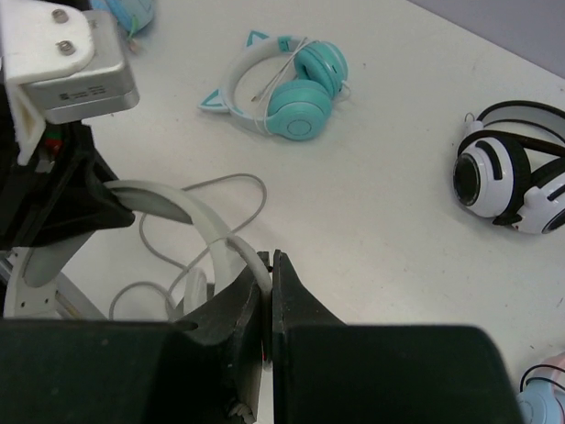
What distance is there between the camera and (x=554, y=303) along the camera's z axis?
42.9 cm

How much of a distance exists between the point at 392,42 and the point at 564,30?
0.787 feet

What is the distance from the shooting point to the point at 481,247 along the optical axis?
0.461 m

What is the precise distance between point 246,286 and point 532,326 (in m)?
0.460

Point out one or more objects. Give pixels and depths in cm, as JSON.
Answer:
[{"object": "grey-white headphones", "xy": [199, 218], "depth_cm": 22.1}]

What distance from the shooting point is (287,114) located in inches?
18.71

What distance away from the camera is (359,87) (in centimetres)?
56.6

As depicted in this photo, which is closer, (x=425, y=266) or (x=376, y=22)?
(x=425, y=266)

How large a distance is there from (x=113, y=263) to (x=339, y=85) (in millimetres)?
394

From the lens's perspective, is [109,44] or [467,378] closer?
[467,378]

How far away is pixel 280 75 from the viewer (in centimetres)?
52.0

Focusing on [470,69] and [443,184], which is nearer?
[443,184]

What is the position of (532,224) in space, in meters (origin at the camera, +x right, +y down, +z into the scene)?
(0.294, 0.014, 0.414)

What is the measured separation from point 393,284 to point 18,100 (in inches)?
16.22

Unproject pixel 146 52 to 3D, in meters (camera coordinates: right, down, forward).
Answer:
(-0.232, -0.271, 0.614)

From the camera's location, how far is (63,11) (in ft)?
0.482

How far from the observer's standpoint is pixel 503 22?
0.558m

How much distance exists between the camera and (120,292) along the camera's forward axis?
459 mm
